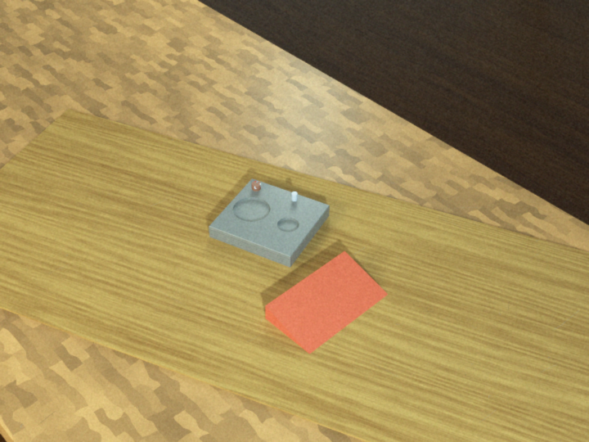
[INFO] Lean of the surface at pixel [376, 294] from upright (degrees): 73 degrees
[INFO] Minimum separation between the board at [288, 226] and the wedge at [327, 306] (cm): 3 cm
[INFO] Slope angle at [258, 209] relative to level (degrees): 0 degrees
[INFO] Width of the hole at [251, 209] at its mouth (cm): 4 cm
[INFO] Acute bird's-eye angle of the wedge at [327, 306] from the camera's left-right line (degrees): 44 degrees
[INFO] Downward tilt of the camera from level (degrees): 42 degrees
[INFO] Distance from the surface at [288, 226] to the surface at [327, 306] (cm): 11 cm
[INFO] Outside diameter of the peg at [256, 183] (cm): 1 cm
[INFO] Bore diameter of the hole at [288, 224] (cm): 2 cm
